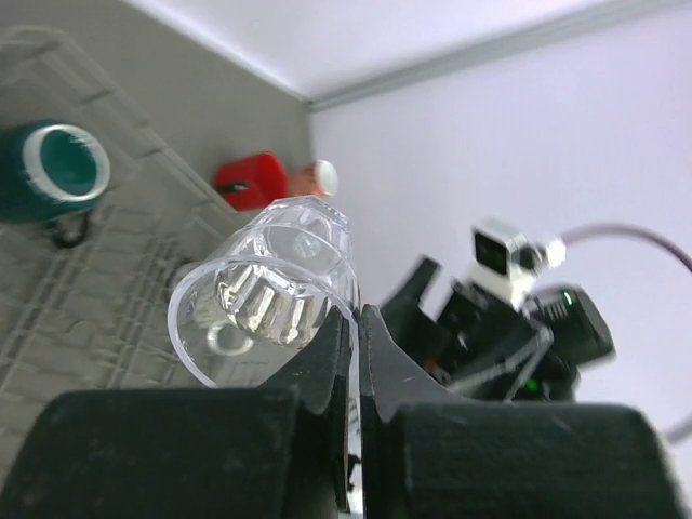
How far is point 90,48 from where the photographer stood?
51.4cm

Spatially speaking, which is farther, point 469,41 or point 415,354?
point 469,41

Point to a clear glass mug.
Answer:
(271, 293)

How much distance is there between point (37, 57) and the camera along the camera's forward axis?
457 mm

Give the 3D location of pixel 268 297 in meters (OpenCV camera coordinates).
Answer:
(-0.031, 0.014, 0.156)

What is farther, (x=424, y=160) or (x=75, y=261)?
(x=424, y=160)

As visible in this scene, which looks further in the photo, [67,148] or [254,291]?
[67,148]

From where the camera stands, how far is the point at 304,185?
0.837 meters

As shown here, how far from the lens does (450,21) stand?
2.526 ft

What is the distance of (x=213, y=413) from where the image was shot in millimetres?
33

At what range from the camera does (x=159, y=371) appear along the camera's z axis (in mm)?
545

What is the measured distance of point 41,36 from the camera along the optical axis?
46.5 cm

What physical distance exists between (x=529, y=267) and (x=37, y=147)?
0.433m

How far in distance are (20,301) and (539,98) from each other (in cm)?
88.9

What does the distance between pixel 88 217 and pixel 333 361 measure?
0.420m

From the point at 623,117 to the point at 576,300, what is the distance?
573 mm

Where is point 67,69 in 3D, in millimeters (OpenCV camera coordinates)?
(-330, -221, 485)

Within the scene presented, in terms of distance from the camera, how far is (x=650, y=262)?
751 mm
